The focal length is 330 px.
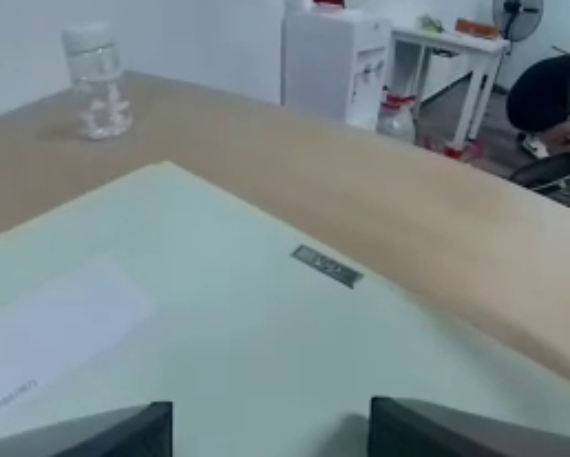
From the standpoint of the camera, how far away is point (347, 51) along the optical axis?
0.987 m

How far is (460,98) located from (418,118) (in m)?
1.017

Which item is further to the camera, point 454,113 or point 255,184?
point 454,113

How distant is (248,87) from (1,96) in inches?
29.23

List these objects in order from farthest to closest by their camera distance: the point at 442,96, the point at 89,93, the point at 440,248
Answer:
the point at 442,96
the point at 89,93
the point at 440,248

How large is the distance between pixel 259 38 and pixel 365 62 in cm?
36.4

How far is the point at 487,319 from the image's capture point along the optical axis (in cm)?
20.0

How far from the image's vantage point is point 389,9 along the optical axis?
157.8 cm

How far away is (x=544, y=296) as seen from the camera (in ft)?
0.709

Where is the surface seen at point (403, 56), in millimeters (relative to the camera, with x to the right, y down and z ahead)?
(822, -1205, 2131)

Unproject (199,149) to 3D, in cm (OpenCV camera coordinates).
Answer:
(-9.9, -9.4, 37.9)

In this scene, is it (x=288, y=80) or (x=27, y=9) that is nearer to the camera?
(x=27, y=9)

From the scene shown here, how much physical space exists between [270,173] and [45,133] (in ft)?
1.228

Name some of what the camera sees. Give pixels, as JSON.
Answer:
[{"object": "green cover", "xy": [182, 327]}]

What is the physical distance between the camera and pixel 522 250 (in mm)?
257

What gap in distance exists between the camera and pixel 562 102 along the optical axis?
1.871m

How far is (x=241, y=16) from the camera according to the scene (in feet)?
3.028

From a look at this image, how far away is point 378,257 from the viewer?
246mm
